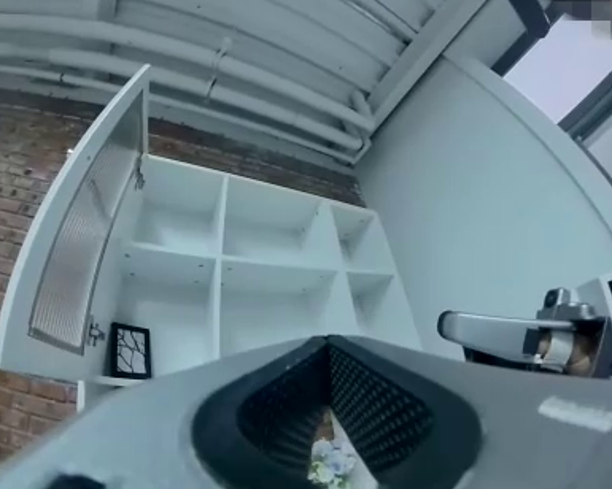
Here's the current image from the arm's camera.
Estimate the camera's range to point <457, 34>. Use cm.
97 cm.
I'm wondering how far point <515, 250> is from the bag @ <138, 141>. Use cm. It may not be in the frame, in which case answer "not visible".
not visible
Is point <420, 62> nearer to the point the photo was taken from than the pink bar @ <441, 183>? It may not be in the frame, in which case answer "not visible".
not visible
